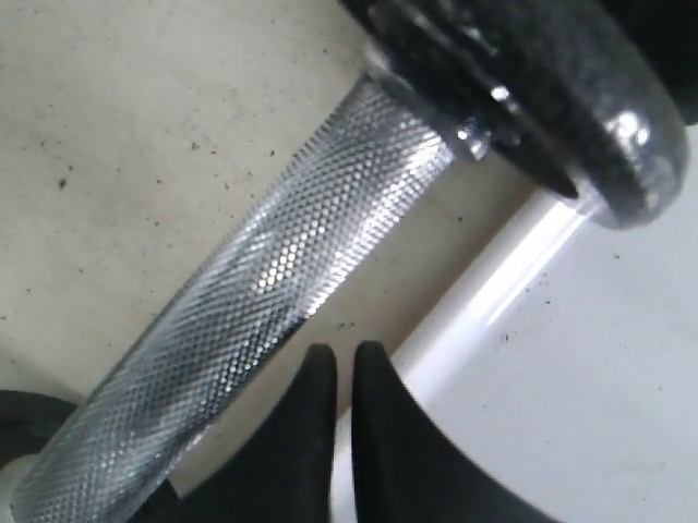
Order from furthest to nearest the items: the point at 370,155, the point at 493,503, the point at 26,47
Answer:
the point at 26,47
the point at 370,155
the point at 493,503

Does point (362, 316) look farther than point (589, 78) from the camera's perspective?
Yes

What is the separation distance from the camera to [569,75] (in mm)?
71

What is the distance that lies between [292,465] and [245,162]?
0.104 meters

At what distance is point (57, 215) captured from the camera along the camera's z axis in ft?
0.533

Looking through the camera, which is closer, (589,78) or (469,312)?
(589,78)

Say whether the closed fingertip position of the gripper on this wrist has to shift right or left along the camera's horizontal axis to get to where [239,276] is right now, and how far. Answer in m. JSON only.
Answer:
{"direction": "left", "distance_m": 0.019}

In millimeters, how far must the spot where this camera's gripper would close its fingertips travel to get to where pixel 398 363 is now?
40

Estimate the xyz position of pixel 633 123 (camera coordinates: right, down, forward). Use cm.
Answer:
(3.8, -1.5, 7.3)

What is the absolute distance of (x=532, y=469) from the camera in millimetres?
164

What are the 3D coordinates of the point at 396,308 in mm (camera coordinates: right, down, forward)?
(15, 22, 162)

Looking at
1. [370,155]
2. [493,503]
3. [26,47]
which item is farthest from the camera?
[26,47]

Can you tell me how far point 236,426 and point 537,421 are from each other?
3.60 inches

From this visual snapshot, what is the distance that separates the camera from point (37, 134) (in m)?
0.160

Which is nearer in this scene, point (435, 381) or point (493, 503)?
point (493, 503)

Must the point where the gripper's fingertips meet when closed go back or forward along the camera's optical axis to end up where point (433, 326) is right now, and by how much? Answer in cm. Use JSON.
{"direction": "forward", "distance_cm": 3.6}

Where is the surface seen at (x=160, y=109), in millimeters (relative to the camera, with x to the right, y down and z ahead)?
(-54, -37, 158)

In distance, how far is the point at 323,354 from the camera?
109 millimetres

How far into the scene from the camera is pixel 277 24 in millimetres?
154

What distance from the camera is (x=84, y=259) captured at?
16.4 centimetres

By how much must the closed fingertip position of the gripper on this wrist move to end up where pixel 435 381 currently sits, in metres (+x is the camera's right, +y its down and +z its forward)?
(0.027, 0.011, 0.041)

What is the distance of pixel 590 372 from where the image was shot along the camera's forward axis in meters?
0.161

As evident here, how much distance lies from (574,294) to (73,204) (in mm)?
151

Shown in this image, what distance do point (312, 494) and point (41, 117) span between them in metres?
0.144

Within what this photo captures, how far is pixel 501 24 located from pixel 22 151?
147 millimetres

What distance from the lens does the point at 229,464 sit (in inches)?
2.84

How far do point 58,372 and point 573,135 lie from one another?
162mm
